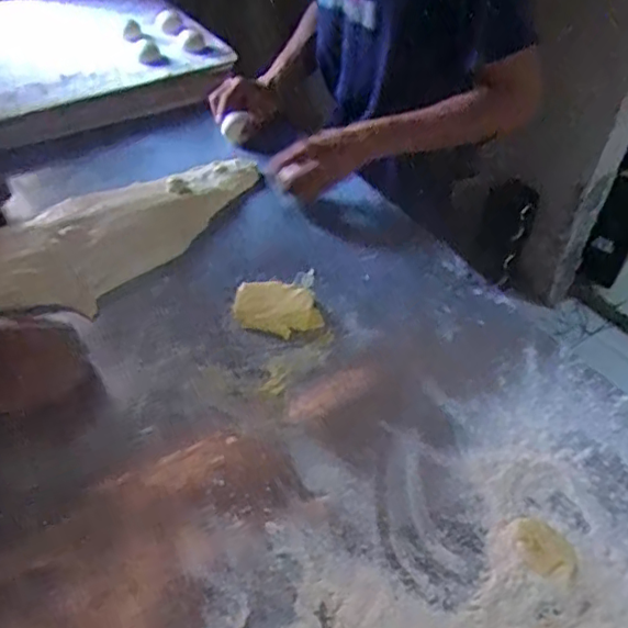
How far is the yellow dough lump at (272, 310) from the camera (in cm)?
73.3
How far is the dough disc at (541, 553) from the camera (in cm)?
55.0
